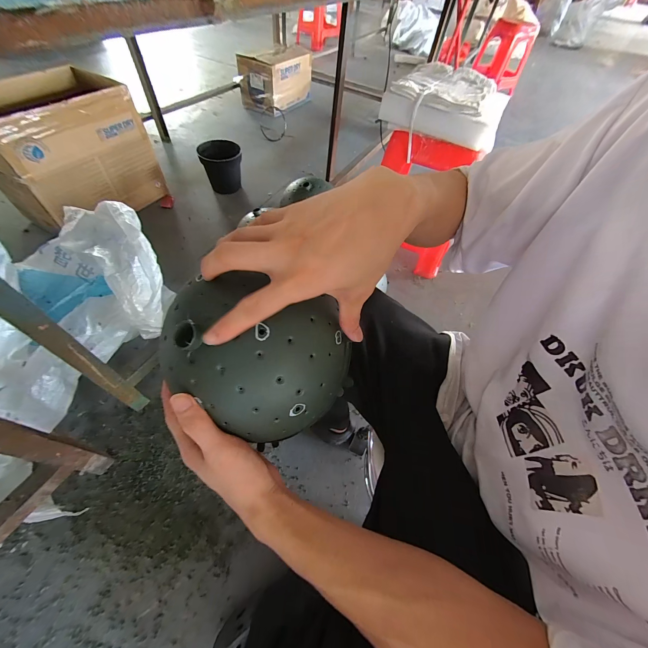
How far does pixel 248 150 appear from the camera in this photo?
5.684 ft

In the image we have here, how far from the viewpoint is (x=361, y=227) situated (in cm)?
19.0

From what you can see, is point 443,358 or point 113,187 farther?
point 113,187

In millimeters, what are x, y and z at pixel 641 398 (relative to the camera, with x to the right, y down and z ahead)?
(228, 53, 197)

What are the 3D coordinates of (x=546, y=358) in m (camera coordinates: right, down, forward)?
(0.234, 0.037, 0.289)

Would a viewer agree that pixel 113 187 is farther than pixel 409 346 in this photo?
Yes

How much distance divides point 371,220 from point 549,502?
321mm

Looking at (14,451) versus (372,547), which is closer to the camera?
(372,547)

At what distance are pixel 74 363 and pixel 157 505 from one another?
0.359m

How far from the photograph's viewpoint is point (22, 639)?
0.483 meters

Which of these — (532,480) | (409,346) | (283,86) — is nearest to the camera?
(532,480)

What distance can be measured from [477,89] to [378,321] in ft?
2.978

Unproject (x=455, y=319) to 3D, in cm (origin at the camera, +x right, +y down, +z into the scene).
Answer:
(50.1, -1.9, 104.4)

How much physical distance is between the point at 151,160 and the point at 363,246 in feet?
4.781

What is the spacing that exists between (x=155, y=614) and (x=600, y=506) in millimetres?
735

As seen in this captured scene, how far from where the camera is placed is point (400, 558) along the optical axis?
23.1 cm

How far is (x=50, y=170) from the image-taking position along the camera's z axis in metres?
0.908

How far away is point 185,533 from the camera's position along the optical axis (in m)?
0.592

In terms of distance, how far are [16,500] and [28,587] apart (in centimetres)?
18.7

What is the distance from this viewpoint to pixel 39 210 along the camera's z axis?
0.966 metres

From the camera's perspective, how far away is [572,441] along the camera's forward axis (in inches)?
10.51

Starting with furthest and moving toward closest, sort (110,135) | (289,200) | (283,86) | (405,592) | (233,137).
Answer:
(283,86) → (233,137) → (110,135) → (289,200) → (405,592)

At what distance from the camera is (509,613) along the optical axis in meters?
0.211
